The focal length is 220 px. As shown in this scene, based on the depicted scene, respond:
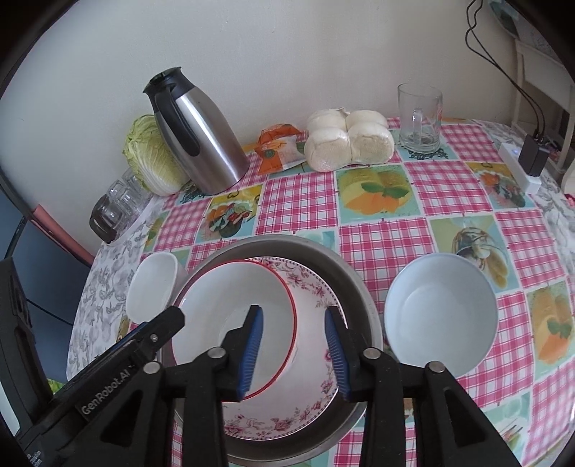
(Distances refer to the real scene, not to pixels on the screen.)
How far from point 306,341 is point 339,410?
7.7 centimetres

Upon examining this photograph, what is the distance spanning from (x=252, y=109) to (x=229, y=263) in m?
0.448

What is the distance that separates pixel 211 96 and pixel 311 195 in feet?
1.227

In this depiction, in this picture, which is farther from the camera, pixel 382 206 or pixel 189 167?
pixel 189 167

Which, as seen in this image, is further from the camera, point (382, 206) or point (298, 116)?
point (298, 116)

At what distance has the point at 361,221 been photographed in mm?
286

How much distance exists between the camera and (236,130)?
1.625ft

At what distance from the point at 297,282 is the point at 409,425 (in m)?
0.194

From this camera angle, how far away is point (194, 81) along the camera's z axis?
366 millimetres

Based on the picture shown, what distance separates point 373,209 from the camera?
288 millimetres

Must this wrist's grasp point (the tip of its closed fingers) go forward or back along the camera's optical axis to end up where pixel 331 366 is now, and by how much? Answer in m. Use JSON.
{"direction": "forward", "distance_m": 0.038}

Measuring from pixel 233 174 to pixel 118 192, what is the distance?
1.519 ft

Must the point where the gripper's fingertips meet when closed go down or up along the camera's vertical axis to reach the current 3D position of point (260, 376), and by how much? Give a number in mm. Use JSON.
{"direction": "down", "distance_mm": 85}

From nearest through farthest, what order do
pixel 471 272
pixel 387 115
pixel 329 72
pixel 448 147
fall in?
pixel 471 272 < pixel 448 147 < pixel 329 72 < pixel 387 115

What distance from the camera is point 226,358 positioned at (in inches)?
2.91

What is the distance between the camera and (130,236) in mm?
480

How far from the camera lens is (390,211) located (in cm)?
27.7

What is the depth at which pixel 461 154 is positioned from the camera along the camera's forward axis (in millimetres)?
292

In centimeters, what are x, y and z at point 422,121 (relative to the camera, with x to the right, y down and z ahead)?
(19.7, -19.8, 24.3)

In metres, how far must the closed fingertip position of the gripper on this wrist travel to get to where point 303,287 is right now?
0.084

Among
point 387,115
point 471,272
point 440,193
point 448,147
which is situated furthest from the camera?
point 387,115

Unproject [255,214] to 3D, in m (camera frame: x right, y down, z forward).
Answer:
(-0.059, -0.064, 0.354)

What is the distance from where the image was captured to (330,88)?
396 millimetres

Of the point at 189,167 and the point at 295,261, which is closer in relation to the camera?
the point at 295,261

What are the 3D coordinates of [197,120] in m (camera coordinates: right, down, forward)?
(-0.161, -0.228, 0.303)

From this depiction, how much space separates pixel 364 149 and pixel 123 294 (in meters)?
0.544

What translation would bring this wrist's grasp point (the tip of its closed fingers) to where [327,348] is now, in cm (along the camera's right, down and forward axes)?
(3.0, 4.8, 5.1)
